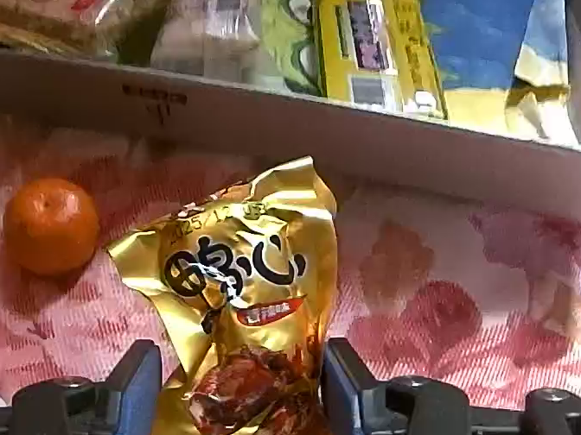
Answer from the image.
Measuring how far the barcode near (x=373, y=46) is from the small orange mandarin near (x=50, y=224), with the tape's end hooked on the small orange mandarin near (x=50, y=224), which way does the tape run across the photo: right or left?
right
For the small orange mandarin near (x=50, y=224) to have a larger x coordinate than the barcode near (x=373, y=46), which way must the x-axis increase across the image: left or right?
left
